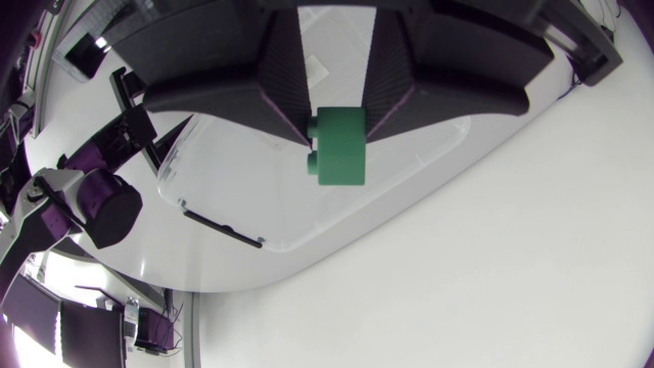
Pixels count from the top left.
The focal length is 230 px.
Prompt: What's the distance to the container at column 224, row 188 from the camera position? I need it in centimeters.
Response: Approximately 25.9 centimeters.

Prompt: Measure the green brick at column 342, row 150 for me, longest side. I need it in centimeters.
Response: About 3.4 centimeters, I think.

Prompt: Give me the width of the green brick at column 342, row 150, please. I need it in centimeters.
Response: Approximately 2.1 centimeters.

